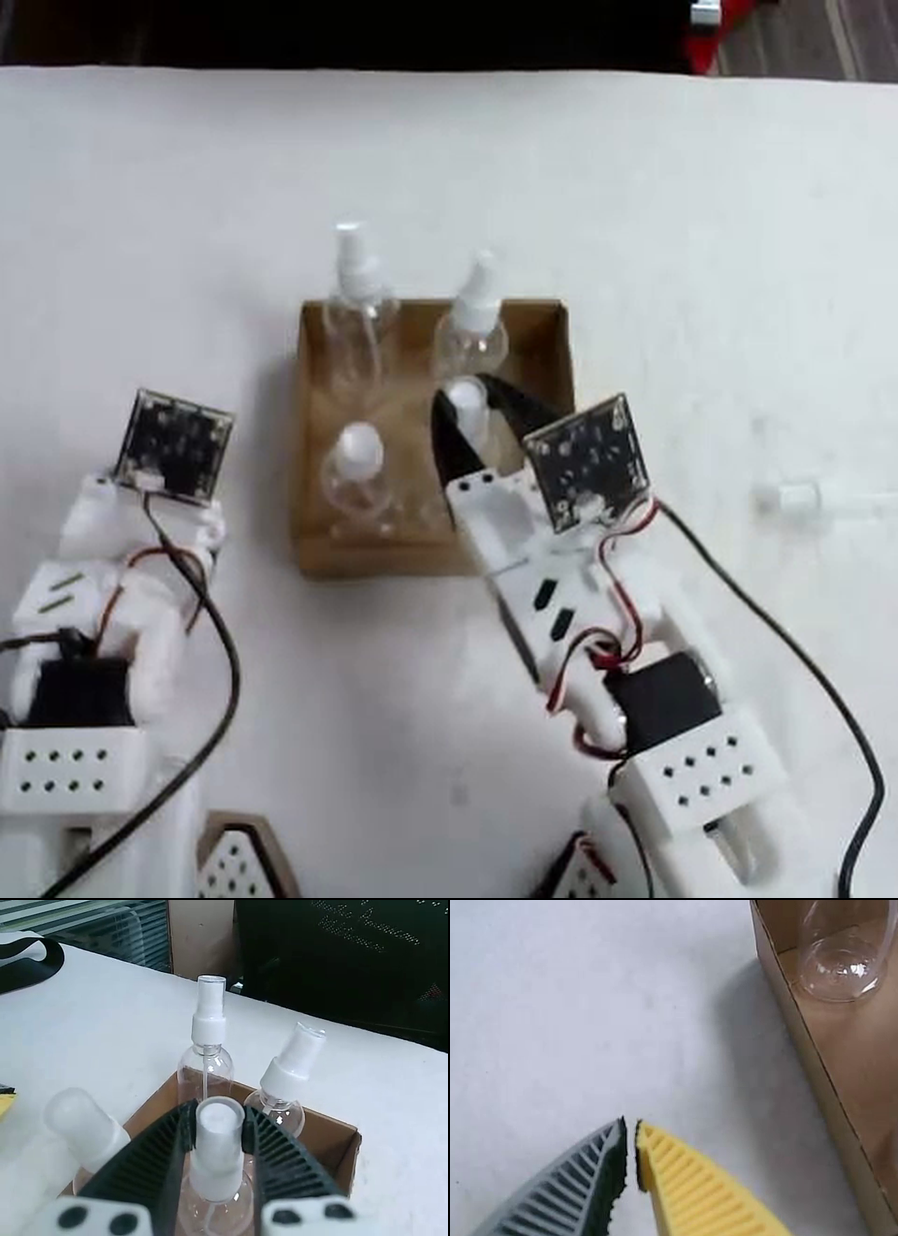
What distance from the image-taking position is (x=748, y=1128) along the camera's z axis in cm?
20.5

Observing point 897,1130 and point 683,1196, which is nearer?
point 683,1196

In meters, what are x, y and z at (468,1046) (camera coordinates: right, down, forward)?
(-0.116, -0.012, 0.245)

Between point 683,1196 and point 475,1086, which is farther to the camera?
point 475,1086

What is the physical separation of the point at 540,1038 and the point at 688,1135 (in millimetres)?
99

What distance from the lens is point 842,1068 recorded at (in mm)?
204

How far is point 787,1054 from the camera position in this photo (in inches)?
8.45

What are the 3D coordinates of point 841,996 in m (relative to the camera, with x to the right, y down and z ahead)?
(0.078, -0.034, 0.212)

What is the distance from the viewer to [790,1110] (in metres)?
0.205

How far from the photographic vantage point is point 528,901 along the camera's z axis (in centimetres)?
27.9

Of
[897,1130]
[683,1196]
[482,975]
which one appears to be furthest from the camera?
[482,975]

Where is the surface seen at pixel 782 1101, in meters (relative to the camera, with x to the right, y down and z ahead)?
(0.050, 0.015, 0.207)

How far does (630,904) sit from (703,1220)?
21.7 cm

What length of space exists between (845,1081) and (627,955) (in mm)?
134

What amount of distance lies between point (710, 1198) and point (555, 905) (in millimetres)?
232

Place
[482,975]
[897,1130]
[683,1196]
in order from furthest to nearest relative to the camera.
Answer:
[482,975]
[897,1130]
[683,1196]

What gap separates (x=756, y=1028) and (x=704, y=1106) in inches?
1.88

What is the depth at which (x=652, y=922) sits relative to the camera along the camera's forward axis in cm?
25.8

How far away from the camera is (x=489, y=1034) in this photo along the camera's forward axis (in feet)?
0.806

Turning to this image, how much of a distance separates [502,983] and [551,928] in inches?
1.82

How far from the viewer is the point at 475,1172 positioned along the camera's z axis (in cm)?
21.4

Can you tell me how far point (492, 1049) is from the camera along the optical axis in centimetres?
24.2
